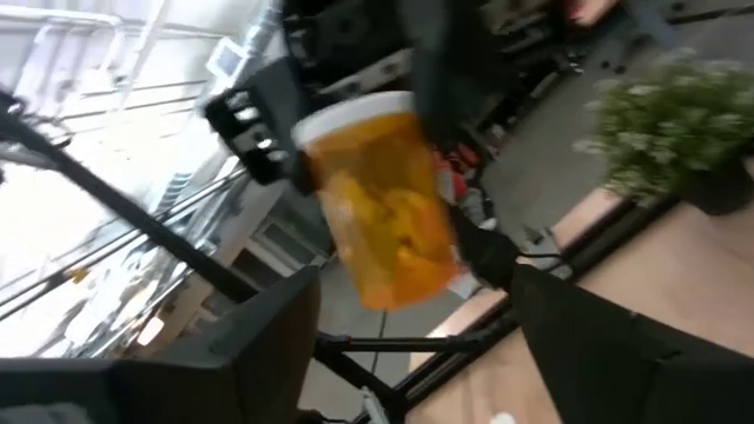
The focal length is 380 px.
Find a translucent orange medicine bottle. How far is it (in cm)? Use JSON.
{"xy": [359, 139], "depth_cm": 12.1}
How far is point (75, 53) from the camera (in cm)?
256.1
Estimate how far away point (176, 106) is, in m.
3.88
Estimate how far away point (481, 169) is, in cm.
423.2
